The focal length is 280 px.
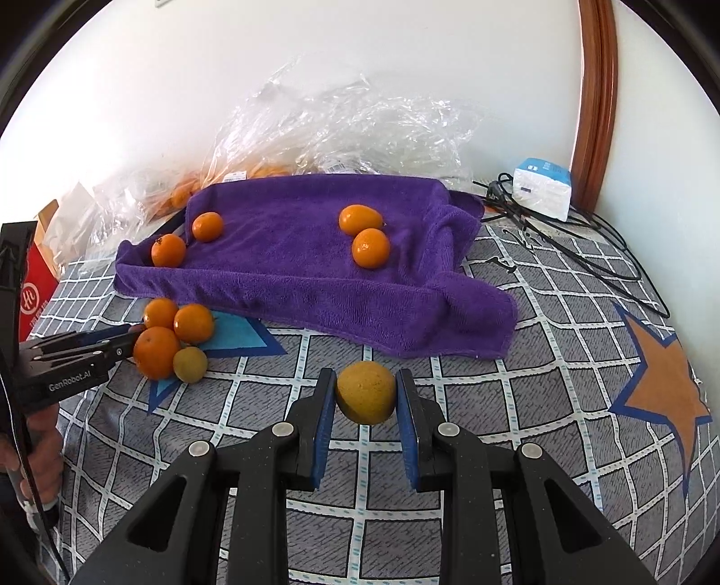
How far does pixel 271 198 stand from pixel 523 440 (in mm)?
374

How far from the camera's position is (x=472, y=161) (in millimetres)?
425

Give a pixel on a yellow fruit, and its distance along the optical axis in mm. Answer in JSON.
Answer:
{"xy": [367, 398], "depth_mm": 103}

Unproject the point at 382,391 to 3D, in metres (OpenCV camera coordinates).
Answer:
(0.007, 0.033, 0.105)

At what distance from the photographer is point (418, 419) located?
0.08 meters

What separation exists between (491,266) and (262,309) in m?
0.19

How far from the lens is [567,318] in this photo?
18.3 cm

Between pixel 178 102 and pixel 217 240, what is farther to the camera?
pixel 178 102

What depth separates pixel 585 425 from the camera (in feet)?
0.36

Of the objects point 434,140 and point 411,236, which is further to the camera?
point 434,140

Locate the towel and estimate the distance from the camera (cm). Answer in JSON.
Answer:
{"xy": [314, 269], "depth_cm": 23.4}

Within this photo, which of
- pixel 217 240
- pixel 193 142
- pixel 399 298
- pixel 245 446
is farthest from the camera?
pixel 193 142

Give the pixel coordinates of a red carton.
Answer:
(33,293)

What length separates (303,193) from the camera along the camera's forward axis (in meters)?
0.33

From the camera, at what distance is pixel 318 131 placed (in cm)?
37.7

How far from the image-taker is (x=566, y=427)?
117mm

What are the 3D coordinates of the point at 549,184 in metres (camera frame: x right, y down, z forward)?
(0.251, -0.166, 0.290)

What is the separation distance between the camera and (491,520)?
4.2 cm

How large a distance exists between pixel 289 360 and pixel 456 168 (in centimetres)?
36.0

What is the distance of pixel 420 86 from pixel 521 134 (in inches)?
8.11
